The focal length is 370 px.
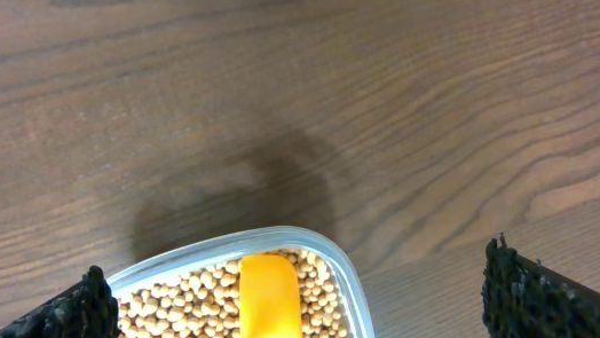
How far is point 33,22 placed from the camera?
0.793 ft

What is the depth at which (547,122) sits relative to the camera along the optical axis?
0.294m

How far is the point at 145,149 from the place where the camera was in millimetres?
257

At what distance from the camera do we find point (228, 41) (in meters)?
0.259

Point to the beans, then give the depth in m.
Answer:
(186, 313), 0.210 m

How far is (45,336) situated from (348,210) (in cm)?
22.6

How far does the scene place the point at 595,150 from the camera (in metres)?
0.300

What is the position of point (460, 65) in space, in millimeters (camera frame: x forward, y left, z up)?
(282, -121, 78)

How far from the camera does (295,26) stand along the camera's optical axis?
10.41 inches

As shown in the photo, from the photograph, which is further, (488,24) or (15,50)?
(488,24)

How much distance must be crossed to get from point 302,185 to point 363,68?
0.096 metres

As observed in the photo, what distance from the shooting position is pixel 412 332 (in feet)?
0.958

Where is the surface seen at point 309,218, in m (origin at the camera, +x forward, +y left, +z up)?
(0.275, -0.007, -0.036)

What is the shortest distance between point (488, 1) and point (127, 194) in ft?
0.990

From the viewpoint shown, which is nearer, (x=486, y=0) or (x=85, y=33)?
(x=85, y=33)

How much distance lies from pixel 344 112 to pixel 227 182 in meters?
0.099

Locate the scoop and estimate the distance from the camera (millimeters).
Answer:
[269, 311], 184 millimeters

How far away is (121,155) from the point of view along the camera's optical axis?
0.255 m

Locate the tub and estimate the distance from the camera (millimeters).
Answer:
(348, 276), 208 millimeters
